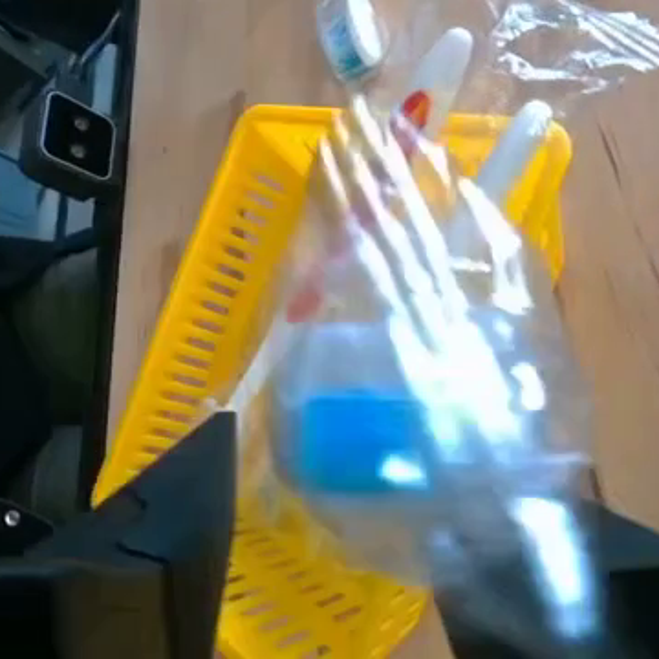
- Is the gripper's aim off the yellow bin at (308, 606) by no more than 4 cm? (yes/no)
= No
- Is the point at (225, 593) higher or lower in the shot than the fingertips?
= Lower
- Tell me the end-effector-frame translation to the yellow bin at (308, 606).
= 0.1 cm right / 8.0 cm down / 3.6 cm forward
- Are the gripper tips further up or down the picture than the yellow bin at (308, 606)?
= Up
